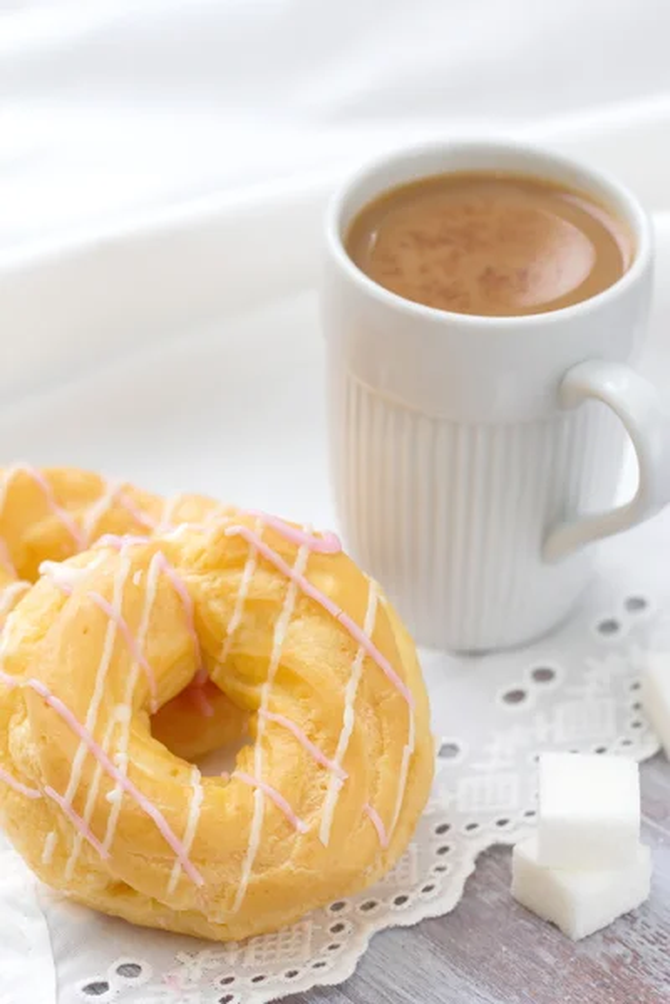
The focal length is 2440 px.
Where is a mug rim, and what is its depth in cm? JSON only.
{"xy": [486, 148], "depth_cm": 57.6}
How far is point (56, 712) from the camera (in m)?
0.50
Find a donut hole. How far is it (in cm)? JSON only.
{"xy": [201, 730], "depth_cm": 54.2}
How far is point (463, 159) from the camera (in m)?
0.58
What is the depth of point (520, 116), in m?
0.73
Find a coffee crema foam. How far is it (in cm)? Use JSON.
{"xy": [489, 243], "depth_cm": 56.1}
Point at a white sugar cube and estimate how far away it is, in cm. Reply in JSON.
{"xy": [578, 891], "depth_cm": 51.7}
